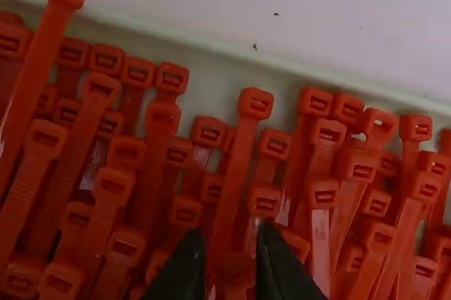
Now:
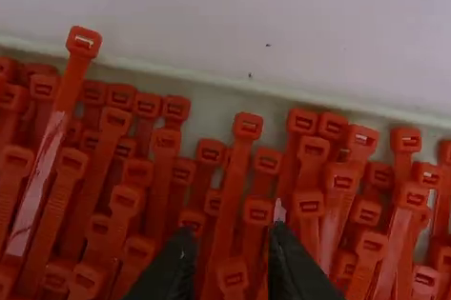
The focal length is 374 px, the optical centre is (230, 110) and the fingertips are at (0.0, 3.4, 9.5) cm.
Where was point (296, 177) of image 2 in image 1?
[307, 164]
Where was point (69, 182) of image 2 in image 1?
[41, 162]
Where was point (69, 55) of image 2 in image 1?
[46, 2]
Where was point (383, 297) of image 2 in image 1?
[385, 291]
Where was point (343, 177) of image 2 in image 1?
[363, 165]
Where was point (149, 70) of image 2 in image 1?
[144, 30]
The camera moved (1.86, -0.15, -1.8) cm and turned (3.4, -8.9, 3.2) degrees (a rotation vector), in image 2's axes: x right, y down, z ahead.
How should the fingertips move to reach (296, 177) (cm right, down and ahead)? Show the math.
In image 1: (307, 164)
Lens distortion: small
Corrected for the turn = (307, 164) rotated by (-3.4, 8.9, -3.2) degrees = (375, 184)
Disparity in x = 375 - 296 = 79 px
Pixels from centre = 375 - 230 = 145 px
Depth = (focal length * move right - pixels from centre * move ahead) / disparity = (374 * 1.86 - 145 * (-1.8)) / 79 = (695.64 - (-261)) / 79 = 956.64 / 79 = 12.1 cm
Right of the camera = (x - centre x) * depth / focal length = (296 - 230) * 12.1 / 374 = 2.1 cm
Down from the camera = (y - centre y) * depth / focal length = (177 - 110) * 12.1 / 374 = 2.2 cm
From the fingertips = (right, down, depth) - fingertips = (2.1, 2.2, 12.1) - (0.0, 3.4, 9.5) = (2.1, -1.2, 2.6) cm
Is that point where the fingertips would close? no
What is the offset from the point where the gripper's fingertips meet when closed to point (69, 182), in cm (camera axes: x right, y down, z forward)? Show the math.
In image 1: (41, 162)
Lens distortion: small
Corrected for the turn = (41, 162) rotated by (-3.4, 8.9, -3.2) degrees = (111, 189)
Disparity in x = 111 - 69 = 42 px
Pixels from centre = 111 - 230 = -119 px
Depth = (focal length * move right - pixels from centre * move ahead) / disparity = (374 * 1.86 - (-119) * (-1.8)) / 42 = (695.64 - 214.2) / 42 = 481.44 / 42 = 11.5 cm
Right of the camera = (x - centre x) * depth / focal length = (69 - 230) * 11.5 / 374 = -5.0 cm
Down from the camera = (y - centre y) * depth / focal length = (182 - 110) * 11.5 / 374 = 2.2 cm
From the fingertips = (right, down, depth) - fingertips = (-5.0, 2.2, 11.5) - (0.0, 3.4, 9.5) = (-5.0, -1.2, 2.0) cm
Is that point where the fingertips would close? no
